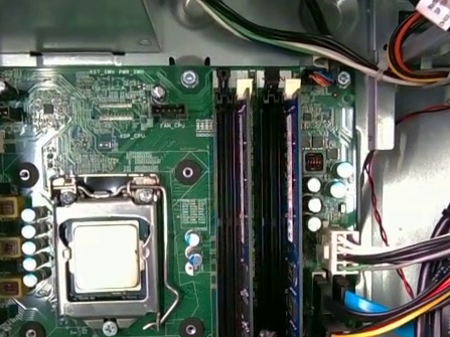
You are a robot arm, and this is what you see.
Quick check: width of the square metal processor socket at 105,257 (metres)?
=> 0.031 metres
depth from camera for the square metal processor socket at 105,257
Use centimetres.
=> 18.2 centimetres
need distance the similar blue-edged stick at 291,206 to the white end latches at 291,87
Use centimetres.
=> 5.1 centimetres
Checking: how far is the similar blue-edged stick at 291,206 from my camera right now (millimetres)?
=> 172 millimetres
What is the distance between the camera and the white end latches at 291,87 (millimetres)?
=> 168 millimetres
